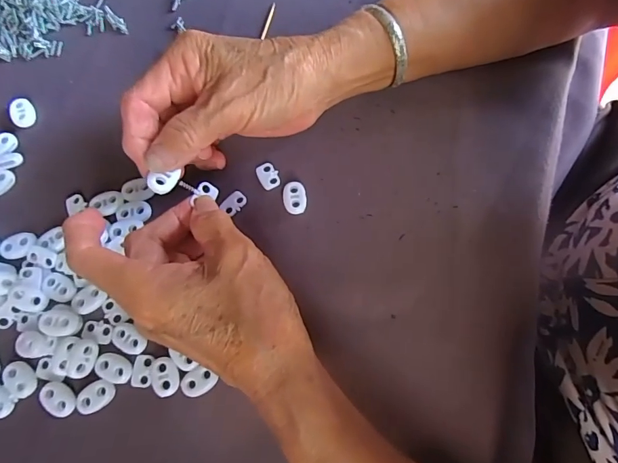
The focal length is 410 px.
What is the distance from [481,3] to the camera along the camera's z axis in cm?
25.3

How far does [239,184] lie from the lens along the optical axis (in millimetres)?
284

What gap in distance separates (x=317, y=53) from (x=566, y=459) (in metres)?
0.33

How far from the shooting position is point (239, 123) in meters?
0.23

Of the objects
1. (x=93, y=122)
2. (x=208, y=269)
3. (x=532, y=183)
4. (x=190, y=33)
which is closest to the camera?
(x=208, y=269)

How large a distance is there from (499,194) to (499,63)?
99 mm

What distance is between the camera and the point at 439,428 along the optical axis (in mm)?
231

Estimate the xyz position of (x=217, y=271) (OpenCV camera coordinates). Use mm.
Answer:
(-44, 19, 200)

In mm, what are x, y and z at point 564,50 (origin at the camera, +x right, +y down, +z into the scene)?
(188, -133, 294)

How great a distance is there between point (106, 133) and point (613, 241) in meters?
0.37

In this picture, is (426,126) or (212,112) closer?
(212,112)

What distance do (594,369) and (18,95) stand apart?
457 millimetres

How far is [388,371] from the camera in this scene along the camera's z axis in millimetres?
243

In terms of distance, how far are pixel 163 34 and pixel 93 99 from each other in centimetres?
7.4

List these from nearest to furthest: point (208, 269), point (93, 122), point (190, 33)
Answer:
point (208, 269)
point (190, 33)
point (93, 122)

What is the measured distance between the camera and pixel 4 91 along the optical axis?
31.5 cm

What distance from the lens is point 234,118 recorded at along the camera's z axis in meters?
0.23

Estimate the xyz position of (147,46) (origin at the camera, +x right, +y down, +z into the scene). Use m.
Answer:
(-0.123, -0.142, 0.321)

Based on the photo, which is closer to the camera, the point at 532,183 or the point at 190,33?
the point at 190,33

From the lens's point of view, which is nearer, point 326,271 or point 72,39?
point 326,271

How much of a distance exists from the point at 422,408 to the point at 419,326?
0.05m

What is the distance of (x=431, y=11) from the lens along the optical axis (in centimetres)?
24.9

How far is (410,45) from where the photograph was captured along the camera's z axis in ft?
0.84
